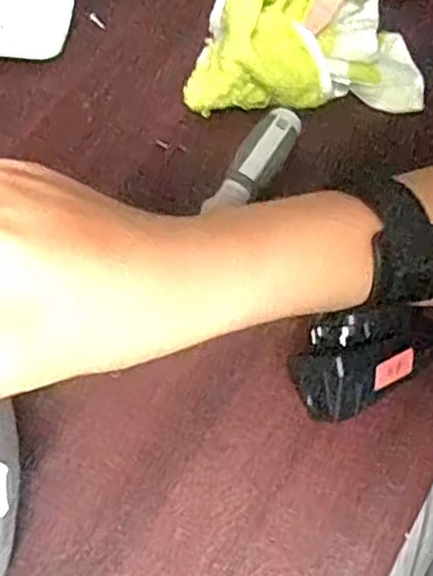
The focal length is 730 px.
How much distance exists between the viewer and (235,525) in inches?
13.88

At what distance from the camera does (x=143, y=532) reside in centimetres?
35.4

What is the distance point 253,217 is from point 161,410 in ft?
0.468

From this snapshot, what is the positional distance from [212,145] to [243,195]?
0.230 meters

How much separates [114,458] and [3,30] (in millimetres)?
331

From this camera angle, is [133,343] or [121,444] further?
[121,444]

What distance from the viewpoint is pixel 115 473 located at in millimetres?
369

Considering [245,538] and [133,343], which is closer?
[133,343]

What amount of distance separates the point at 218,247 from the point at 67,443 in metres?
0.160

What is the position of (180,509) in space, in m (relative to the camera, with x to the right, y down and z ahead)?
(-0.017, 0.106, 0.358)

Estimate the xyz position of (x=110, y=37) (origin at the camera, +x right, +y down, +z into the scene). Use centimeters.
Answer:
(-8.4, -20.0, 58.1)

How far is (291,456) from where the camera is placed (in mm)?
368

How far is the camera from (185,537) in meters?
0.351

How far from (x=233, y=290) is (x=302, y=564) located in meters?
0.152

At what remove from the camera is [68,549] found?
35.2 cm

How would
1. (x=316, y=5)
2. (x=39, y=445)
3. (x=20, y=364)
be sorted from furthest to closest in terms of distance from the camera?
1. (x=316, y=5)
2. (x=39, y=445)
3. (x=20, y=364)

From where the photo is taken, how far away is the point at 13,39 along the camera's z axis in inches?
20.56

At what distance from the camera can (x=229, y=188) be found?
0.425 metres

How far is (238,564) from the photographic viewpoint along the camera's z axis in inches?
13.53

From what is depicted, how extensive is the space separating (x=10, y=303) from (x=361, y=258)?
0.129 metres

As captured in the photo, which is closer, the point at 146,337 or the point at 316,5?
the point at 146,337

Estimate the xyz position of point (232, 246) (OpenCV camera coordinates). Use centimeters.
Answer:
(0.6, -1.6, 27.3)

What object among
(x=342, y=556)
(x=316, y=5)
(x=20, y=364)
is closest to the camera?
(x=20, y=364)
